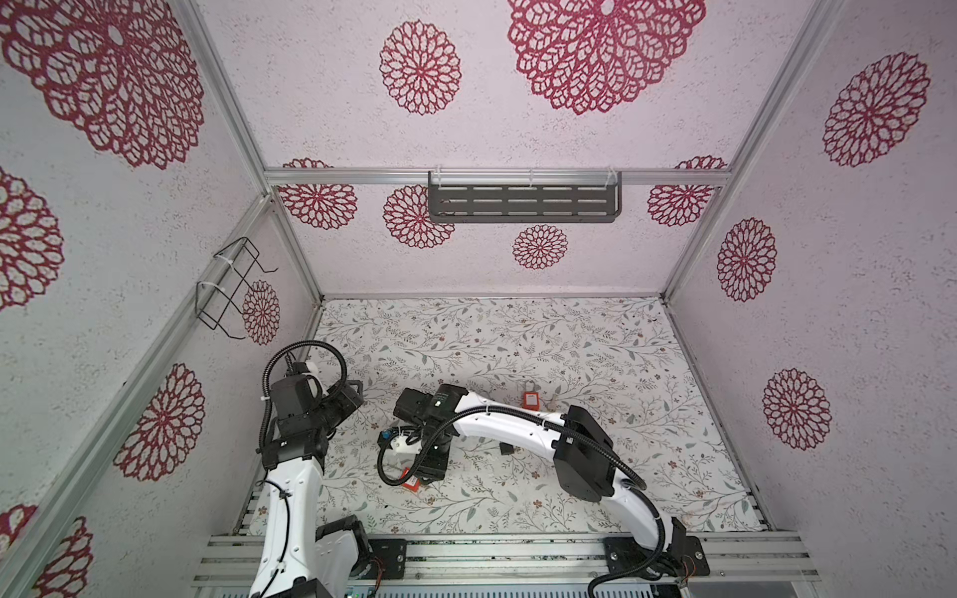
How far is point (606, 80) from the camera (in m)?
0.797
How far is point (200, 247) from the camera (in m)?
0.752
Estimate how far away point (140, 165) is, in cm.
61.5
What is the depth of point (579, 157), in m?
0.926
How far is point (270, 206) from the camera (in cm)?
95.8
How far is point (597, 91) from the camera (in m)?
0.811
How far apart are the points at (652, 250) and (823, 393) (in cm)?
58.1
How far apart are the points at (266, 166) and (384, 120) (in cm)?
33.1
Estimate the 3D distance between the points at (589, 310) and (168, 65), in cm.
114.7
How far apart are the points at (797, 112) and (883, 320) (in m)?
0.477
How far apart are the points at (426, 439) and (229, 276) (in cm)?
55.1
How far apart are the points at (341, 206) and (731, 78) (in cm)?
96.7
